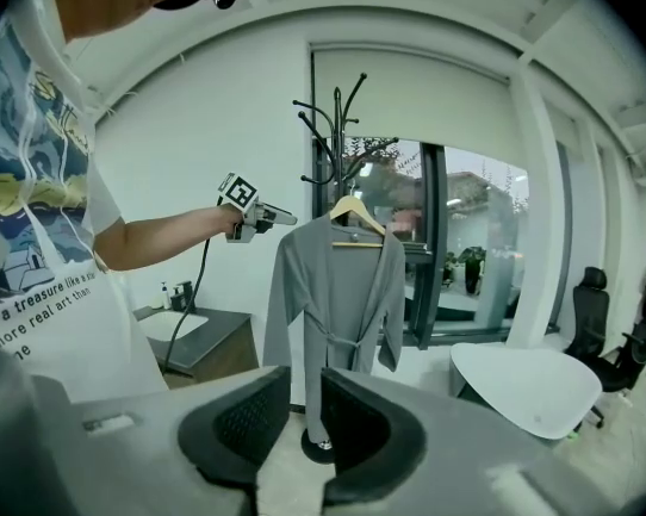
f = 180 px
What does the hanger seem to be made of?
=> The hanger seems to be made of wood.
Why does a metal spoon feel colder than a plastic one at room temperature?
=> Metal conducts heat away from your hand faster than plastic does.
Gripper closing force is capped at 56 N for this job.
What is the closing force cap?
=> 56 N
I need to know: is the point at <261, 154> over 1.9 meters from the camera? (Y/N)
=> N
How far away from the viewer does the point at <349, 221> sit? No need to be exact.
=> 0.59 meters
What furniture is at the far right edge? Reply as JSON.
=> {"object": "office chair"}
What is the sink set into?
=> The sink is set into a dark-topped cabinet.
